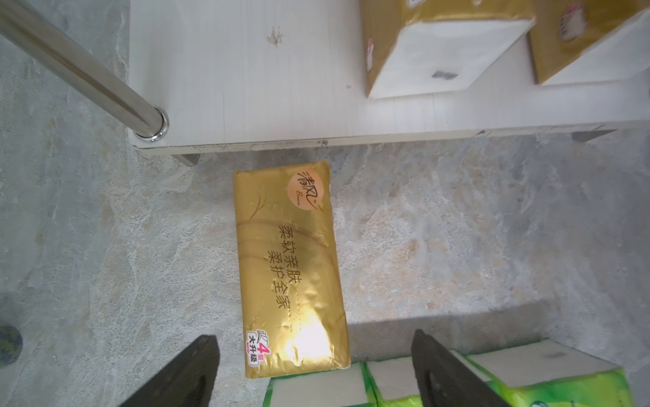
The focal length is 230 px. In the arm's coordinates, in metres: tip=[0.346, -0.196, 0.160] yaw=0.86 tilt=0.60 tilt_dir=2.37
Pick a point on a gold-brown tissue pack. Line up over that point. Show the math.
Gold-brown tissue pack: at (292, 297)
Where the gripper would land: (313, 294)
Offset right in the picture ≈ -0.016 m
Offset up in the picture ≈ -0.002 m
Picture right, in the arm's axes = (cos(yaw), sin(yaw)) = (cos(0.86), sin(0.86)) = (0.652, 0.758)
Picture up, in the arm's axes = (-sin(yaw), cos(yaw)) = (-0.758, 0.652)
Move = offset right · picture right + offset up · picture up = -0.016 · (0.652, 0.758) + (-0.002) · (-0.758, 0.652) = (-0.009, -0.013) m
New position = tip + move = (0.346, -0.196) + (-0.009, -0.013) = (0.337, -0.209) m
Length of the move = √((-0.009)² + (-0.013)²) = 0.016 m
Lined up already (within 0.02 m)? 0.016 < 0.02, so yes
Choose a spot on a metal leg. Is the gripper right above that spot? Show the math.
Metal leg: at (188, 160)
Where the gripper would land: (313, 294)
Offset right in the picture ≈ -0.133 m
Offset up in the picture ≈ 0.121 m
Picture right, in the arm's axes = (cos(yaw), sin(yaw)) = (cos(0.86), sin(0.86)) = (0.652, 0.758)
Picture up, in the arm's axes = (-sin(yaw), cos(yaw)) = (-0.758, 0.652)
Move = offset right · picture right + offset up · picture up = -0.133 · (0.652, 0.758) + 0.121 · (-0.758, 0.652) = (-0.178, -0.022) m
New position = tip + move = (0.346, -0.196) + (-0.178, -0.022) = (0.168, -0.218) m
Length of the move = √((-0.178)² + (-0.022)²) = 0.179 m
Lined up (within 0.02 m)? 0.179 ≥ 0.02, so no
